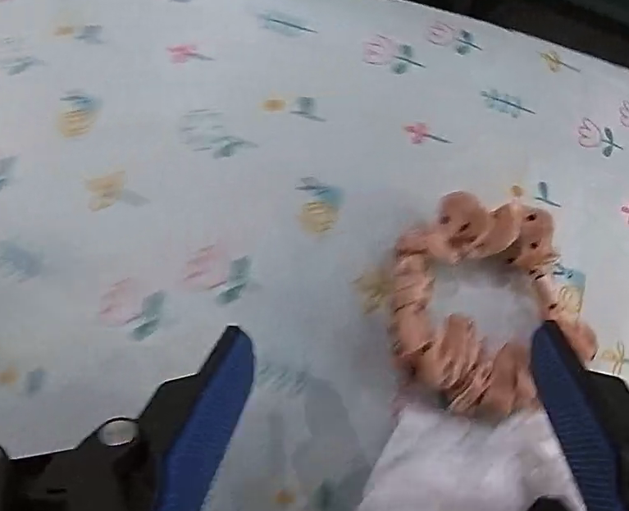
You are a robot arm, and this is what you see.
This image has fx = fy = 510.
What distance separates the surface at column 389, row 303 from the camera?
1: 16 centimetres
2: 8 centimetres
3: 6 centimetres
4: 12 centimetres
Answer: 1
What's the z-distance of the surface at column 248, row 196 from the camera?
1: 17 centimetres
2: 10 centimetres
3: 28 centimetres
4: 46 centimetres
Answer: 1
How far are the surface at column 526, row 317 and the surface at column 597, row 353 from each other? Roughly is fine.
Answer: 3 centimetres
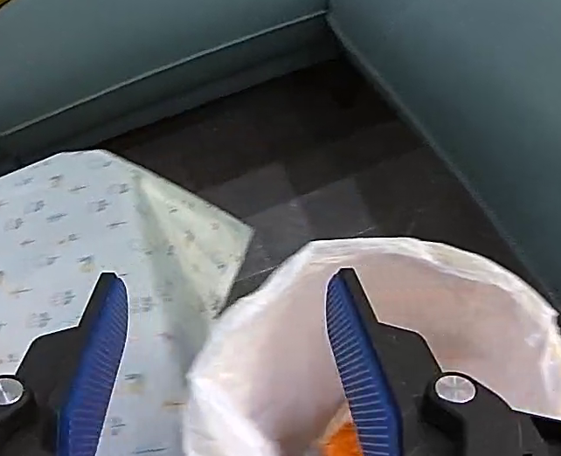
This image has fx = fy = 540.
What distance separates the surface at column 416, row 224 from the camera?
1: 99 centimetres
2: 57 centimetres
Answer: 1
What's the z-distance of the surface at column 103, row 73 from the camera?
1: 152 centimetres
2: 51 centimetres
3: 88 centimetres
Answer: 3
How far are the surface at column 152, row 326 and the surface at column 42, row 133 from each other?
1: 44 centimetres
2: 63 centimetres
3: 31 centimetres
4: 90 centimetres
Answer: 2
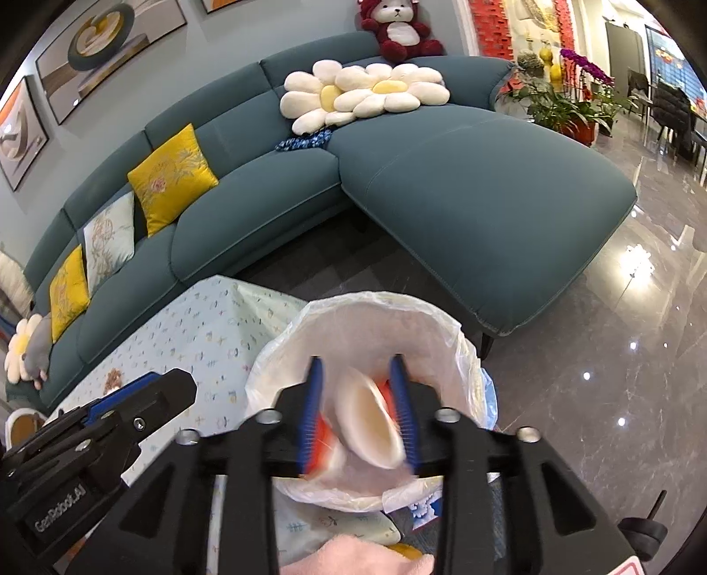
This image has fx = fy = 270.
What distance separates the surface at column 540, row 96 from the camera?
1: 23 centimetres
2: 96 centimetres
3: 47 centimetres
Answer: 2
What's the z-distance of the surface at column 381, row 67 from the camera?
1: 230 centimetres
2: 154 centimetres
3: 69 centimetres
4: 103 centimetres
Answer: 4
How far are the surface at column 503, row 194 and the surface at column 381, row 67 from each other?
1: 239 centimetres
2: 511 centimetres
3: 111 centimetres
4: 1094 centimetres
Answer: 3
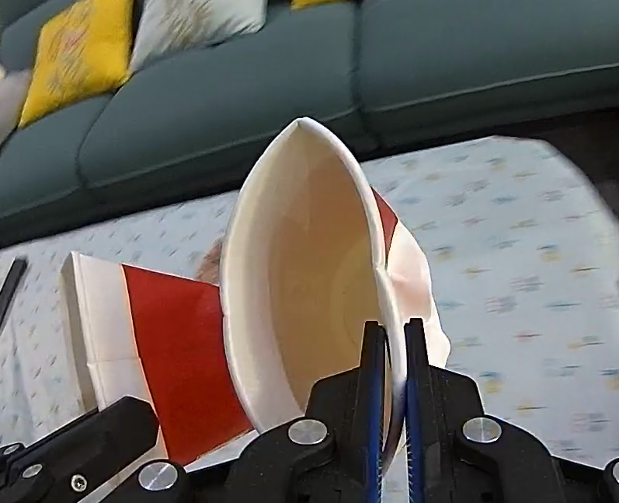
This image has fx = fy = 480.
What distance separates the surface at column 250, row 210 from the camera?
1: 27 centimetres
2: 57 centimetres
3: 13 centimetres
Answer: 3
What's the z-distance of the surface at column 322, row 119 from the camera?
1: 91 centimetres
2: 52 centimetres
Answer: 1
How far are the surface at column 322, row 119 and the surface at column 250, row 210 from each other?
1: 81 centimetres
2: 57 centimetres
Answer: 1
